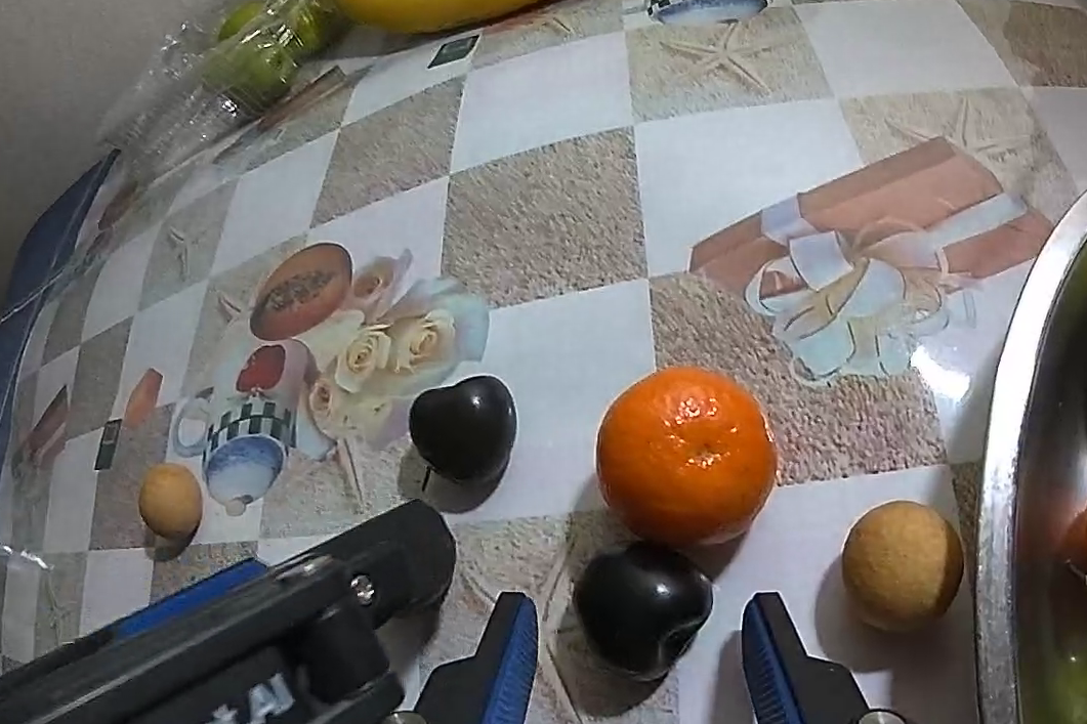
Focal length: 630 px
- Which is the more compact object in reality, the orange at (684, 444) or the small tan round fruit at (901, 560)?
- The small tan round fruit.
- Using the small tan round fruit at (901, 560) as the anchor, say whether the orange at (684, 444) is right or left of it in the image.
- Left.
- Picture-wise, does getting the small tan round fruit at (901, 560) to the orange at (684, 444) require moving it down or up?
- Up.
